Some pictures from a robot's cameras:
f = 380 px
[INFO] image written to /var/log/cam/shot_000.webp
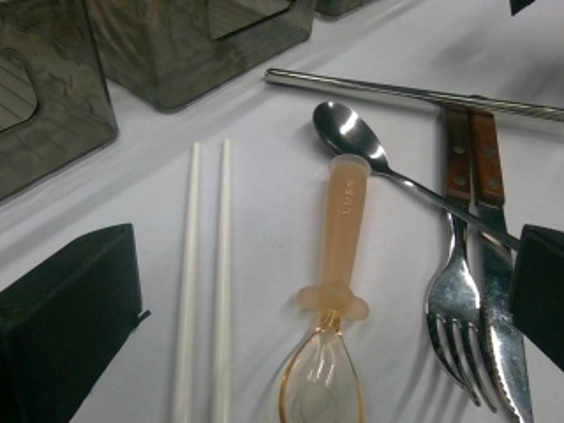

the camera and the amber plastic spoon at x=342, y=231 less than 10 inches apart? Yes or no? yes
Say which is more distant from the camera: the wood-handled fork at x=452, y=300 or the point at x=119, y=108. the point at x=119, y=108
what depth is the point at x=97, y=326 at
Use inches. 2.8 inches
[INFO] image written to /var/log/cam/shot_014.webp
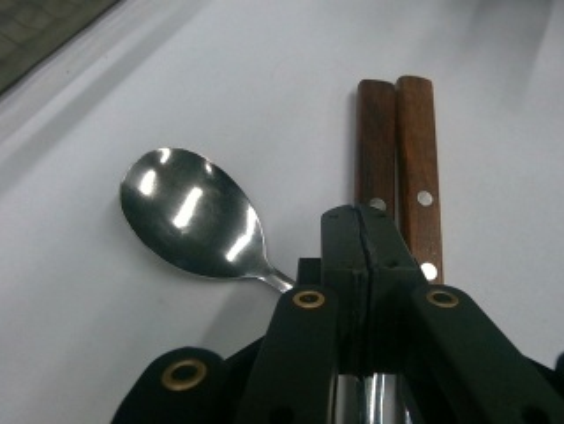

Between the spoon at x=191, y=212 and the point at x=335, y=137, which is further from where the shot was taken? the point at x=335, y=137
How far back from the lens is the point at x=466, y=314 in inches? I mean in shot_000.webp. 5.9 inches
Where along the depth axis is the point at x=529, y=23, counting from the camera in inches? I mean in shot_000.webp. 14.7 inches
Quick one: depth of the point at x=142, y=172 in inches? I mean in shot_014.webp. 4.9 inches
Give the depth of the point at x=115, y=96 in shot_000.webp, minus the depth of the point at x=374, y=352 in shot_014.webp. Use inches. 6.0 inches
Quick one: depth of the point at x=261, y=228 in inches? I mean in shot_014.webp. 5.3 inches
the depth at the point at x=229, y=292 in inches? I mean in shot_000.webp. 6.0 inches
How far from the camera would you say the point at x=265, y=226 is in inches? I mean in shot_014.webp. 5.4 inches
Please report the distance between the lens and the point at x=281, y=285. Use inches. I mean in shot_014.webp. 5.0 inches
